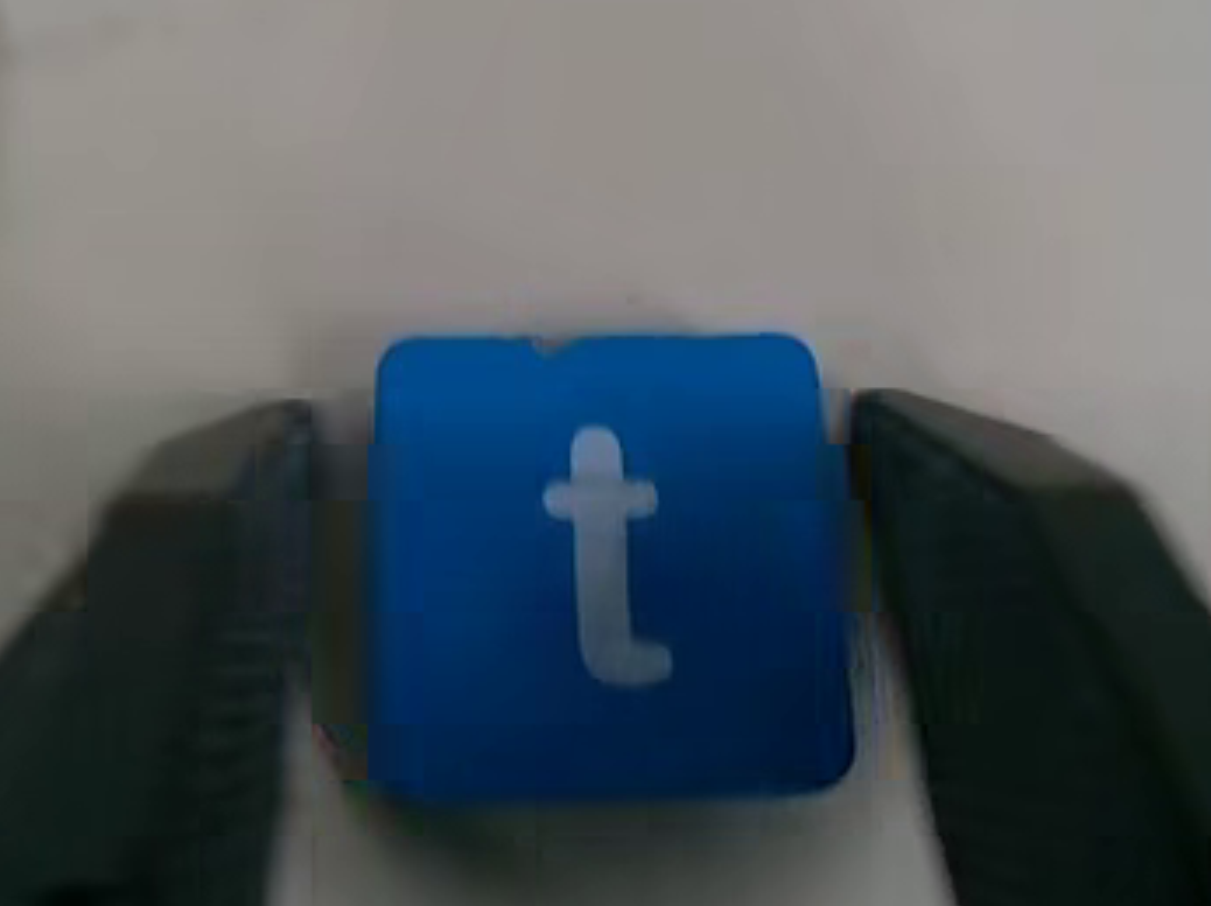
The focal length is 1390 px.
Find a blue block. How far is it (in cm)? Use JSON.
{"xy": [610, 515], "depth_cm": 9.6}
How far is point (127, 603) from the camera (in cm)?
7.1
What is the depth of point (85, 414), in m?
0.10
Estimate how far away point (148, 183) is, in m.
0.11
